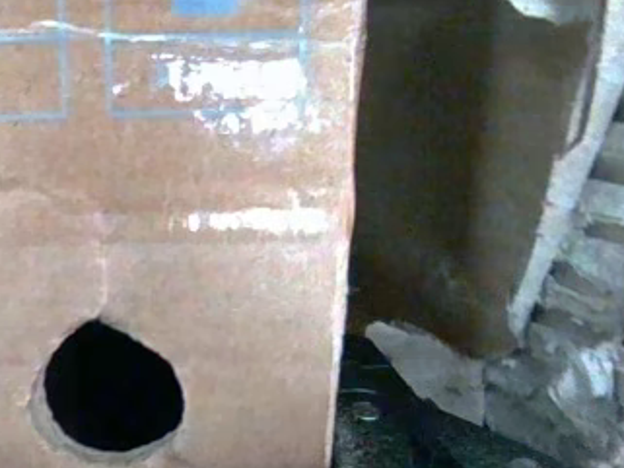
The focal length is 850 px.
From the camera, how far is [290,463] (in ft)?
0.365

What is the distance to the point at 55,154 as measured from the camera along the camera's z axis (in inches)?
3.73

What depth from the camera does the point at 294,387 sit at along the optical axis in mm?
109

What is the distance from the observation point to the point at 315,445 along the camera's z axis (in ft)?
0.366

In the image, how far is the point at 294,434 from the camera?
0.362 ft
